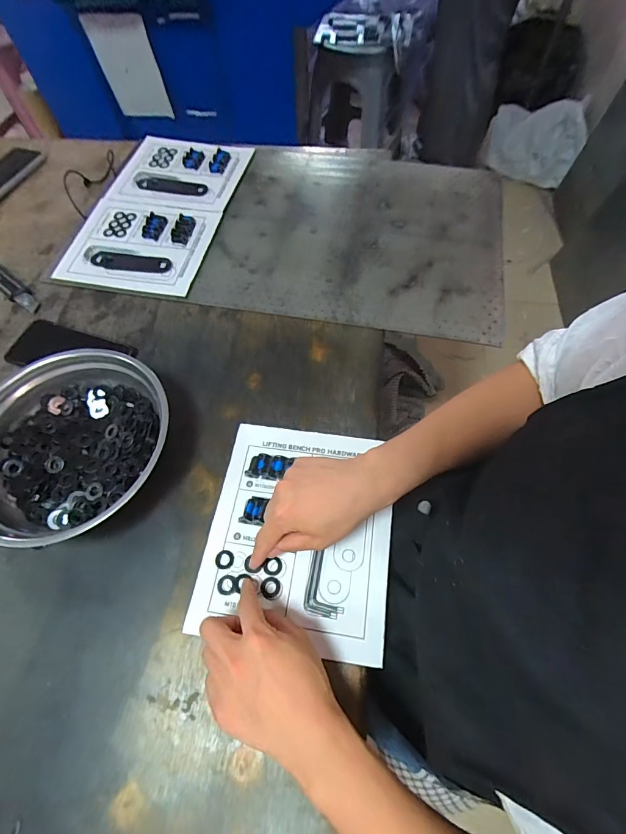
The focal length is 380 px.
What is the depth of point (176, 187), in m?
0.67
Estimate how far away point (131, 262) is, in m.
0.59
